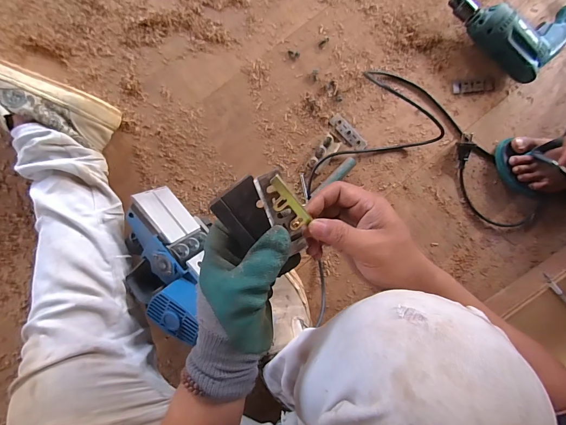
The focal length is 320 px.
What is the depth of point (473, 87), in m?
0.619
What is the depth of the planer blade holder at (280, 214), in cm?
28.8
